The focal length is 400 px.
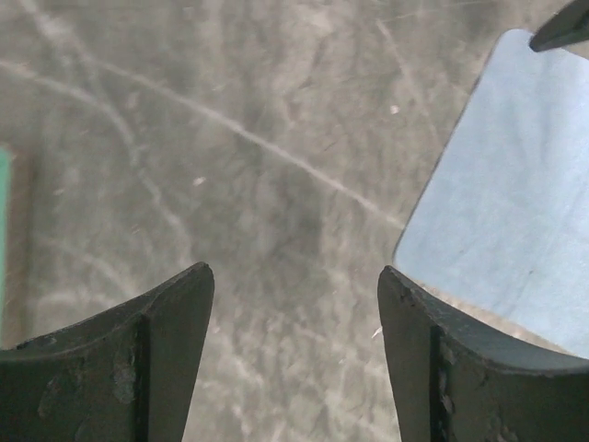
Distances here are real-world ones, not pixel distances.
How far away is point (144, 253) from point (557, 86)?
0.767ft

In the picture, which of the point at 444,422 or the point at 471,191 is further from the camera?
the point at 471,191

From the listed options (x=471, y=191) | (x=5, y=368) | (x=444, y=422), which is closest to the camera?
(x=5, y=368)

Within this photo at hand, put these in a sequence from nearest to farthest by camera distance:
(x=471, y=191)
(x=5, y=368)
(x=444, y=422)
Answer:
(x=5, y=368), (x=444, y=422), (x=471, y=191)

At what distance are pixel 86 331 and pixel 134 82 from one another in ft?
0.535

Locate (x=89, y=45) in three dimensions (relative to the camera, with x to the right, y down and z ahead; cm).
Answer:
(-10.7, -9.2, 21.1)

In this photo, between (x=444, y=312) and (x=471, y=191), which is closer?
(x=444, y=312)

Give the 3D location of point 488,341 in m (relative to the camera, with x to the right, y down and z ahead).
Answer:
(0.038, 0.024, 0.076)

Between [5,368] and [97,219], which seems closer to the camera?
[5,368]

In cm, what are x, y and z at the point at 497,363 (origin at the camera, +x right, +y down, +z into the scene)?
(3.1, 2.2, 5.9)

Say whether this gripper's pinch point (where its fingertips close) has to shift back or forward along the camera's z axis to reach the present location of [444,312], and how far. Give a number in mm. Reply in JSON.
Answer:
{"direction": "back", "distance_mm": 55}

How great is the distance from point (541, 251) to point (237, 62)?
18.8 cm

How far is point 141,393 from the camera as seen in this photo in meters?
0.087

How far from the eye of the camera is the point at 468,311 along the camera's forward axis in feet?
0.678

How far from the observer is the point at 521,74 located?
7.89 inches

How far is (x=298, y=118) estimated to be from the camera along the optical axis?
207mm

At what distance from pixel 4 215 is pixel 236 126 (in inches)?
4.86

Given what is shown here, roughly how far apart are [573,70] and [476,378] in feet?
0.683

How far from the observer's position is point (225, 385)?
0.706 ft

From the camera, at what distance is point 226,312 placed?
8.40 inches

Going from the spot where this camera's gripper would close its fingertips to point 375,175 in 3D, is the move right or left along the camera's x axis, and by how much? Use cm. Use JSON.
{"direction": "right", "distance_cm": 4.3}

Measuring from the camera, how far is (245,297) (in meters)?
0.212

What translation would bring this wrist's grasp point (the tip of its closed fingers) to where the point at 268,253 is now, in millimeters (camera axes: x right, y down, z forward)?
(-14, -1, 62)

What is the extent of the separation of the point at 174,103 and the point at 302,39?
0.244 feet

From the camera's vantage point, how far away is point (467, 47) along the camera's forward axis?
201 mm

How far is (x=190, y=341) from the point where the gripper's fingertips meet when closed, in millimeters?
46

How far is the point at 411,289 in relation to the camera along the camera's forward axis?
0.363ft
